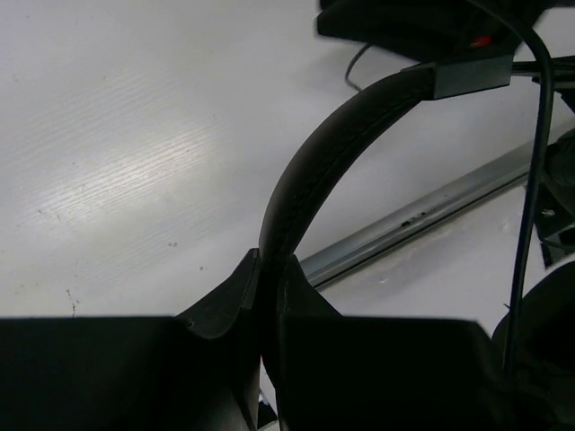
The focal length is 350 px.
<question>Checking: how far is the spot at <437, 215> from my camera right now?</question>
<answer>About 430 mm</answer>
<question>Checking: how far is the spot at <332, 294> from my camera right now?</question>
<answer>About 417 mm</answer>
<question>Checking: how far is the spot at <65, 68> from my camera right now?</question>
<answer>About 335 mm</answer>
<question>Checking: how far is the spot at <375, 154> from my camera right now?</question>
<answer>About 407 mm</answer>
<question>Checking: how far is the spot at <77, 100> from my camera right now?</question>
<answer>About 341 mm</answer>
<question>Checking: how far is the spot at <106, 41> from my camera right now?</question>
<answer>About 338 mm</answer>
